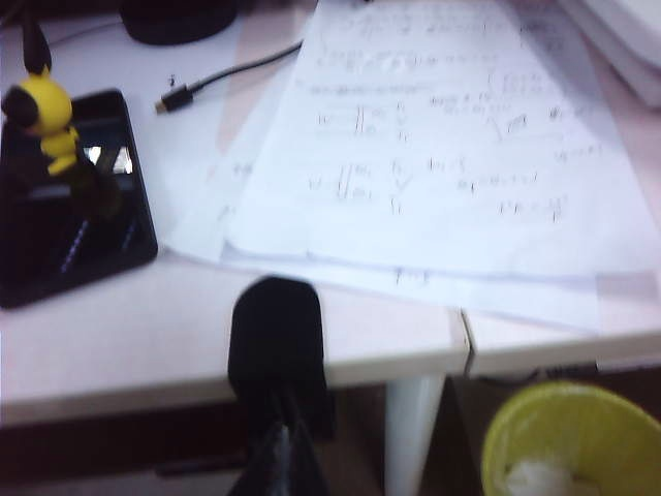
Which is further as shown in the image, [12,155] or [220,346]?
[12,155]

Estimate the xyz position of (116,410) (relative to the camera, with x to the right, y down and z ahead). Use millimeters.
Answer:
(-98, 73, 210)

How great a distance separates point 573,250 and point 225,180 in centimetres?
19.1

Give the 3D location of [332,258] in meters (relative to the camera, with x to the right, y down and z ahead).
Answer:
(-0.002, 0.006, 0.232)

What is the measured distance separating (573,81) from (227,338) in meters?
0.279

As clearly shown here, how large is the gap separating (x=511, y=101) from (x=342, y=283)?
179mm

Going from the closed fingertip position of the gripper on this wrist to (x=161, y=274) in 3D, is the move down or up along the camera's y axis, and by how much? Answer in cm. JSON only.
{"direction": "up", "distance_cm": 2.3}

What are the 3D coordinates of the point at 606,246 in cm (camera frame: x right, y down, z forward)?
(13.0, 0.0, 22.7)

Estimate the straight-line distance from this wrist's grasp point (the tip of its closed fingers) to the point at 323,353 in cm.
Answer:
10.7

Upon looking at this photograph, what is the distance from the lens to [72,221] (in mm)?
250

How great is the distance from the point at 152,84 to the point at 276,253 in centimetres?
20.7

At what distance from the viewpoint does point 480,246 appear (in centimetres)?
23.2

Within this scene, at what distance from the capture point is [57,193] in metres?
0.265

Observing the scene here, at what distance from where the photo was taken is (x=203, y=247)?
0.245m

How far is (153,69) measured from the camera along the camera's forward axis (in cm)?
37.1

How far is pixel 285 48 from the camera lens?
380 mm

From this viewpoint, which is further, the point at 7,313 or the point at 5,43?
the point at 5,43

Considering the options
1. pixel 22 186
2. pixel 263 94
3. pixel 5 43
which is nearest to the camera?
pixel 22 186

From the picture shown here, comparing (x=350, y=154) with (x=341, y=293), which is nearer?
(x=341, y=293)

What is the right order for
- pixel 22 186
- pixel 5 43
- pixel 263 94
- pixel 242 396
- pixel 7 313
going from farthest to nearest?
pixel 5 43
pixel 263 94
pixel 22 186
pixel 7 313
pixel 242 396

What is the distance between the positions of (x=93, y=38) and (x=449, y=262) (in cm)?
37.9

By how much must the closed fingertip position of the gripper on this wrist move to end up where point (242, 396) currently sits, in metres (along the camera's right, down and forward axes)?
(-0.032, 0.027, 0.107)

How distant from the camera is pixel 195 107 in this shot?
0.332 meters

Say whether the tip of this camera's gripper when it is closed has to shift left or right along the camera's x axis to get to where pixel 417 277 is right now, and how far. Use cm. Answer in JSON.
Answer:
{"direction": "right", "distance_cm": 4.8}

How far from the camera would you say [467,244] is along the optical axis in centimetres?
23.3

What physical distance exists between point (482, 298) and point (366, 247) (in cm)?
6.1

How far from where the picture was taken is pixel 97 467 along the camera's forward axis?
0.838 ft
